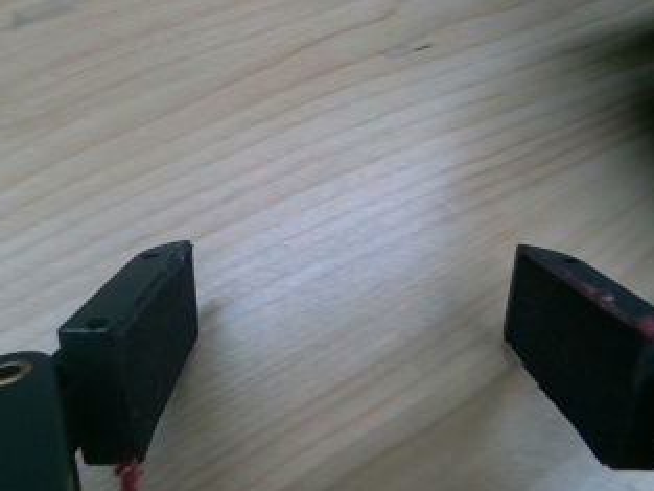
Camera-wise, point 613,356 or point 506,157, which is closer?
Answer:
point 613,356
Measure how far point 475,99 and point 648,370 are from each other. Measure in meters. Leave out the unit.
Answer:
0.136
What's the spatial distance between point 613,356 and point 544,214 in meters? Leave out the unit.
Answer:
0.099
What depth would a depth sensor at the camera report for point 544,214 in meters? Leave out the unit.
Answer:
0.170
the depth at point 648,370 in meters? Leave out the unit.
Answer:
0.075
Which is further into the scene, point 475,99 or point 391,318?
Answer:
point 475,99
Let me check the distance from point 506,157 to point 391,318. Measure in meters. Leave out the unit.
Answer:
0.080
